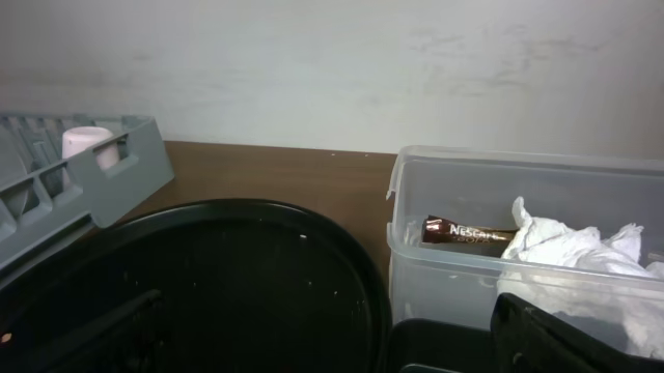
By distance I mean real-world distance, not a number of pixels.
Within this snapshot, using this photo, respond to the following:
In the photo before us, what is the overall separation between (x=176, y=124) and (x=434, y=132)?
51.3 cm

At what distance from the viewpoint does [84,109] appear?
730mm

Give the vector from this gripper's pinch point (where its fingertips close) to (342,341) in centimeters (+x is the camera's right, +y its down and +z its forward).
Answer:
(1.2, 9.5, 18.4)

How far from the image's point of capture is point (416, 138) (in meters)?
0.601

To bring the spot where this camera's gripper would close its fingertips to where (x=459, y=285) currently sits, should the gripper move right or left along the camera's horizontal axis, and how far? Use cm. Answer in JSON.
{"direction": "right", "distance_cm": 8.8}

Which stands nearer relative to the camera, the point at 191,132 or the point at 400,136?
the point at 400,136

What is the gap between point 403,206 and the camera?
1.038 ft

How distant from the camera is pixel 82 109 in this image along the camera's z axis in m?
0.731

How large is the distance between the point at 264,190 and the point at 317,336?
28.0 centimetres

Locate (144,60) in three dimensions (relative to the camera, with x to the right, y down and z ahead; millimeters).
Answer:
(-354, -241, 643)

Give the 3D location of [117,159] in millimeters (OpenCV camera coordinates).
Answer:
(-292, -37, 462)

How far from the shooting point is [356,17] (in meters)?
0.527

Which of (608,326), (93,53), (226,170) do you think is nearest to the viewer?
(608,326)

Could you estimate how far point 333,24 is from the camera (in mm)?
539

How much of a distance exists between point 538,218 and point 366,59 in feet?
1.170

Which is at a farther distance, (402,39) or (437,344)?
(402,39)

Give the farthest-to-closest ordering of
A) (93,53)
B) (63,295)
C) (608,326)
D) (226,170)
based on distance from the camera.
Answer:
(93,53), (226,170), (63,295), (608,326)

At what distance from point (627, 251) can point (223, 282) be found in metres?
0.389

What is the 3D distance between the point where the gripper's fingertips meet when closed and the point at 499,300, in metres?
0.048

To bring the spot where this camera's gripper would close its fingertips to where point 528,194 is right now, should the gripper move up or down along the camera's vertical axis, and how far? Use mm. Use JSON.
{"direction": "up", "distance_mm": 25}

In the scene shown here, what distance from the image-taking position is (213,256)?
0.380 metres

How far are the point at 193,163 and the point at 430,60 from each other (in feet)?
1.460

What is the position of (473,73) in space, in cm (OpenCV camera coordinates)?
(22.8, -17.8, 52.8)

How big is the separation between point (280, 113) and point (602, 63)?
512 millimetres

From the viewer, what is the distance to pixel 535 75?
51.0 cm

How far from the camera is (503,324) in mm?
89

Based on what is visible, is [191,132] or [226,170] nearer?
[226,170]
